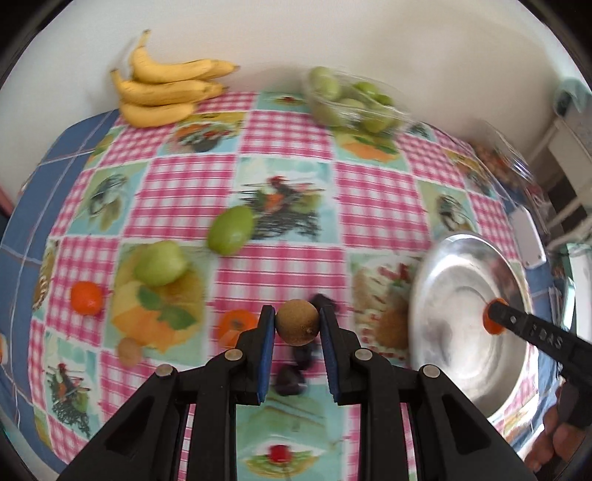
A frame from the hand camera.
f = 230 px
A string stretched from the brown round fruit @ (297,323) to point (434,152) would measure 41cm.
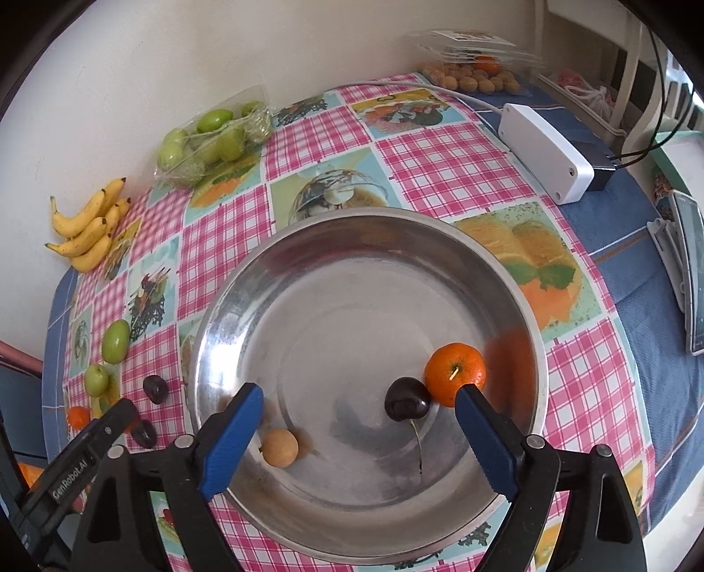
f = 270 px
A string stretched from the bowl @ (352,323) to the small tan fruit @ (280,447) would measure 10cm.
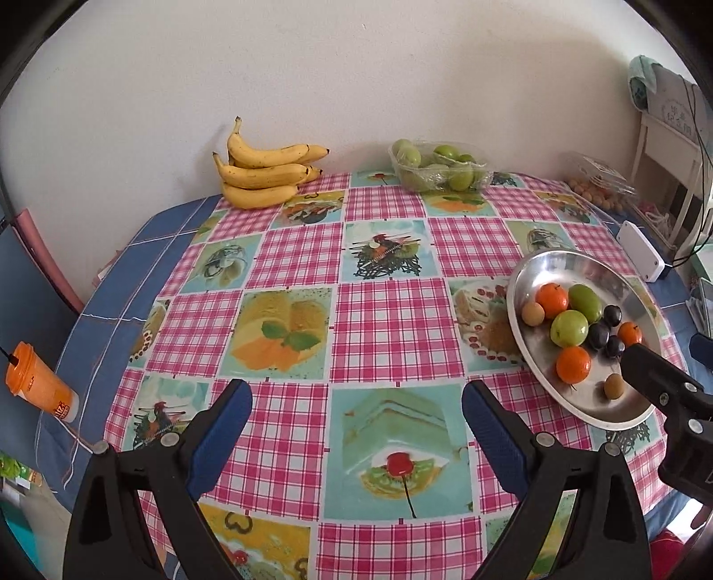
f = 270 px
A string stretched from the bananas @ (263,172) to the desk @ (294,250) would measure 20cm.
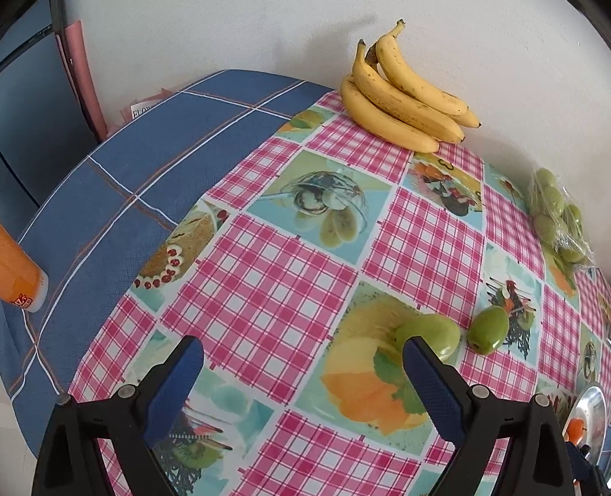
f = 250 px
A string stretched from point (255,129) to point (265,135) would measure 2cm.
